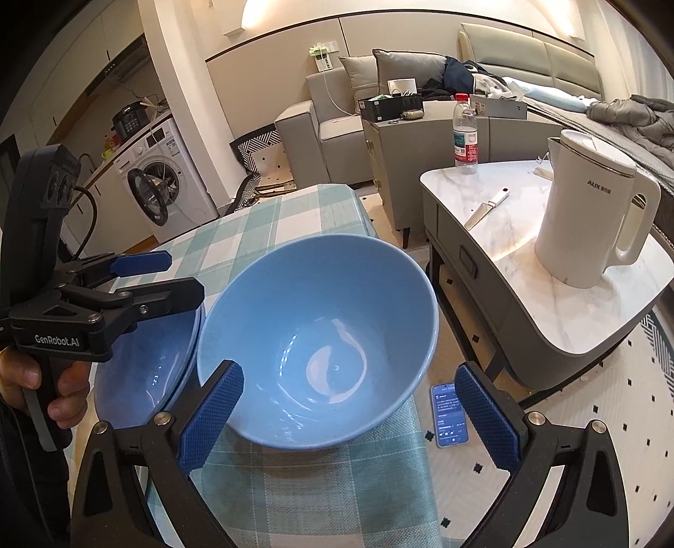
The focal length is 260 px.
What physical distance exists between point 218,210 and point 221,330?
1.739 meters

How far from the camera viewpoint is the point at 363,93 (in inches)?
50.81

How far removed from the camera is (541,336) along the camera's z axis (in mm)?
276

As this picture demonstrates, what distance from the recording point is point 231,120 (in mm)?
1541

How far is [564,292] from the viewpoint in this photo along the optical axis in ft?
0.990

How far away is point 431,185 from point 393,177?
0.588ft

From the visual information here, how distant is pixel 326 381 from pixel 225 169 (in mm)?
1810

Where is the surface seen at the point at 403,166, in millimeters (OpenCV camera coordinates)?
(160, -372, 693)

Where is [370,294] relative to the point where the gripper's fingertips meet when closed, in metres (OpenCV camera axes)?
(0.015, -0.034, 0.080)

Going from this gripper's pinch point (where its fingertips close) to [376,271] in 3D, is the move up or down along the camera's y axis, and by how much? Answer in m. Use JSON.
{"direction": "up", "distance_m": 0.052}

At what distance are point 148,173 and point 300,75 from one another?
1.273 meters

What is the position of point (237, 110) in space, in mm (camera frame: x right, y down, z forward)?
(-869, -1400, 1490)

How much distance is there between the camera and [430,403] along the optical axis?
0.570 m

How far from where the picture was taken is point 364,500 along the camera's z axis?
143 millimetres

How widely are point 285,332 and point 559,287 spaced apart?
0.402 metres

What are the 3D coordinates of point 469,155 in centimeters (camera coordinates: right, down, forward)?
(31.2, -35.4, 55.2)

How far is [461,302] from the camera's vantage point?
0.745 metres

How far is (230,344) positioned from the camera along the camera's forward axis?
0.183 m

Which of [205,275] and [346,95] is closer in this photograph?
[205,275]

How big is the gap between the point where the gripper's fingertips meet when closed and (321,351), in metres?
0.091

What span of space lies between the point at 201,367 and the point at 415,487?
174mm

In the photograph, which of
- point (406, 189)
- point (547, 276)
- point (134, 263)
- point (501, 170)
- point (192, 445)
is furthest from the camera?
point (406, 189)

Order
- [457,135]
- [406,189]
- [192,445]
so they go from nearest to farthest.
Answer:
[192,445]
[457,135]
[406,189]

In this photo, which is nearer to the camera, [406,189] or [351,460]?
[351,460]

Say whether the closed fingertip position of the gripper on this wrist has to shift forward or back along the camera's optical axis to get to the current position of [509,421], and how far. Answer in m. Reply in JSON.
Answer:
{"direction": "back", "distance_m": 0.068}

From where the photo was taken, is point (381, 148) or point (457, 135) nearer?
point (457, 135)

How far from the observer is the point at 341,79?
51.27 inches
